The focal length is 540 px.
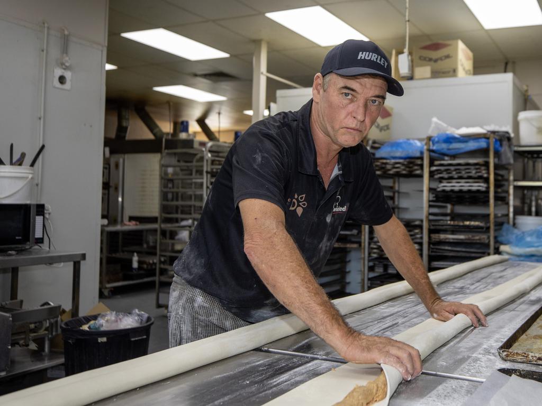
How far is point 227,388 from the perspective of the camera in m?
1.03

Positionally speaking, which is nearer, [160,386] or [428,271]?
[160,386]

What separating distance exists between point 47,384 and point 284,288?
0.50 meters

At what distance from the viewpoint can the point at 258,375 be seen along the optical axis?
1.12 m

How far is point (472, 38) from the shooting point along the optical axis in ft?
19.1

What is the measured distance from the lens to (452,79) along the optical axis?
4992mm

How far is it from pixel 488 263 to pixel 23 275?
292 centimetres

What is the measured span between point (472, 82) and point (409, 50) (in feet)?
4.01

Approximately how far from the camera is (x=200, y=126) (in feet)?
36.7

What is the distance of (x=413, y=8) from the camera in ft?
16.2

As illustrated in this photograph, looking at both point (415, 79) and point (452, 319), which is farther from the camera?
point (415, 79)

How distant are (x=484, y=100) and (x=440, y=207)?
104cm

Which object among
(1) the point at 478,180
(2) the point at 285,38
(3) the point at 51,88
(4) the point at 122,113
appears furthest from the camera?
(4) the point at 122,113

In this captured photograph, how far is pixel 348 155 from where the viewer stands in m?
1.72

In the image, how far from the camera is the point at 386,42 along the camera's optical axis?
601 cm

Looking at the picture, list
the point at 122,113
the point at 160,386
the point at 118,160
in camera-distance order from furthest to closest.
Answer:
the point at 122,113 → the point at 118,160 → the point at 160,386

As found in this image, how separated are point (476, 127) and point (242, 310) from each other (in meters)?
3.42

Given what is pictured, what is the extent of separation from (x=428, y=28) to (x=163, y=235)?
4441mm

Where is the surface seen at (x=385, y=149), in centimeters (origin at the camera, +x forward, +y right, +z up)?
(477, 101, 47)

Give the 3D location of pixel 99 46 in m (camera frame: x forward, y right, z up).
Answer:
(4.00, -1.27, 1.16)

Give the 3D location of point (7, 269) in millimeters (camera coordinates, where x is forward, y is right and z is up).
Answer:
(3186, -1556, -392)

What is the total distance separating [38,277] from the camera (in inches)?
144
